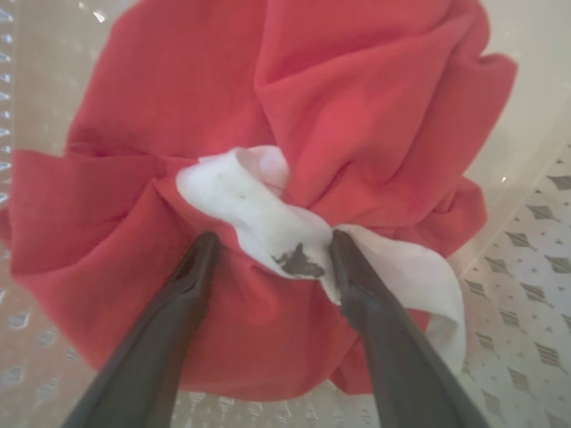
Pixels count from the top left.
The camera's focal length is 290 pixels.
[INFO] the spot at pixel (513, 216) depth estimate: 11.7 cm
[INFO] the spot at pixel (515, 175) depth estimate: 11.5 cm
[INFO] the spot at pixel (26, 371) depth estimate: 10.3 cm
[INFO] the spot at pixel (527, 170) depth estimate: 11.3 cm
[INFO] the spot at pixel (515, 38) depth estimate: 9.9 cm
[INFO] the spot at pixel (543, 310) depth estimate: 10.0 cm
